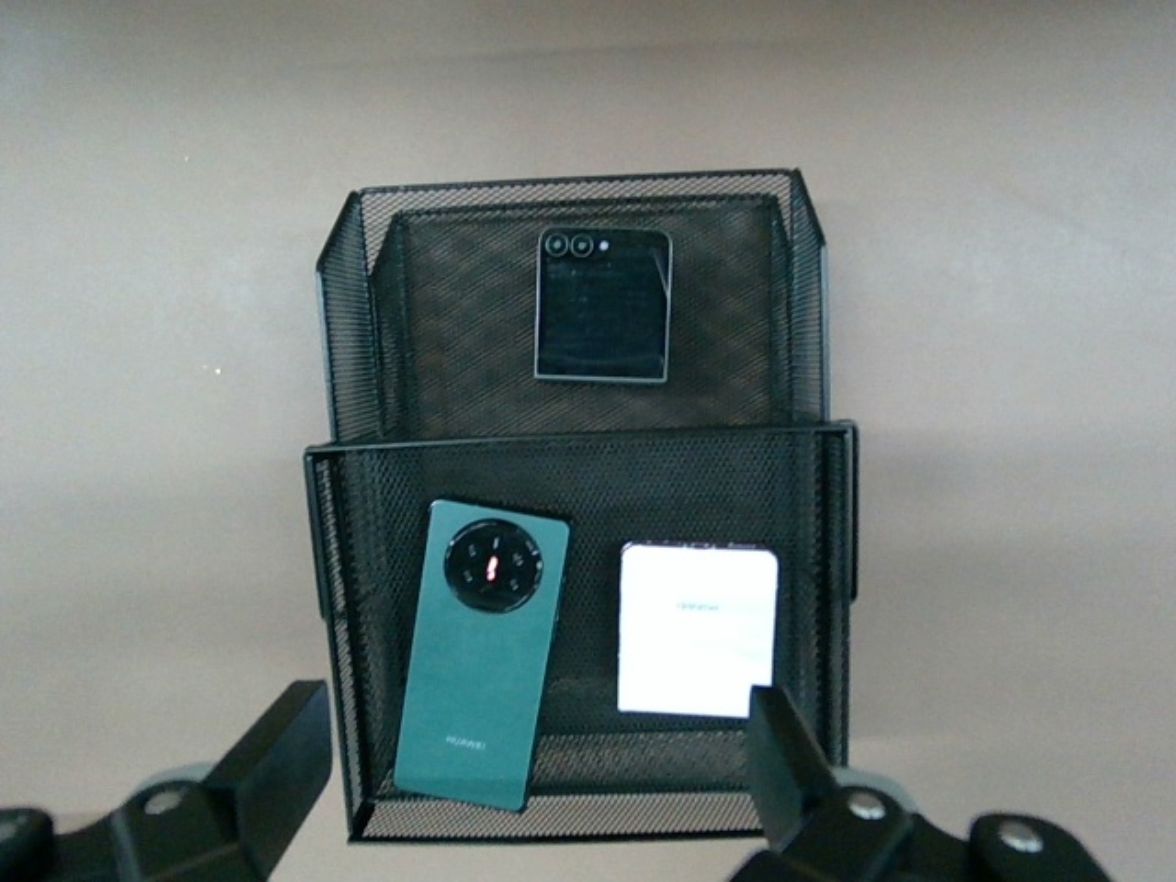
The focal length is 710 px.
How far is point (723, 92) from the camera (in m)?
0.444
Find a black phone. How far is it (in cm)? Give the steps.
Location: (603, 304)
Opposite edges: (601, 379), (605, 230)
Apparent size = sqrt((605 - 601)^2 + (379 - 230)^2) = 149 px
Real size: about 7.9 cm
Depth = focal length * real size / apparent size = 710 * 7.9 / 149 = 37.6 cm
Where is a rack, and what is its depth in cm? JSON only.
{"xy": [368, 296], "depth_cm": 40.0}
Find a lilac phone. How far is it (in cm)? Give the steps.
Location: (697, 631)
Opposite edges: (693, 715), (700, 545)
Apparent size = sqrt((700 - 693)^2 + (715 - 545)^2) = 170 px
Real size: about 8.6 cm
Depth = focal length * real size / apparent size = 710 * 8.6 / 170 = 35.9 cm
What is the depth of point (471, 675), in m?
0.356
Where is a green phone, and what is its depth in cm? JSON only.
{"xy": [482, 680], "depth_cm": 35.6}
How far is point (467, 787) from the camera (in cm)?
36.1
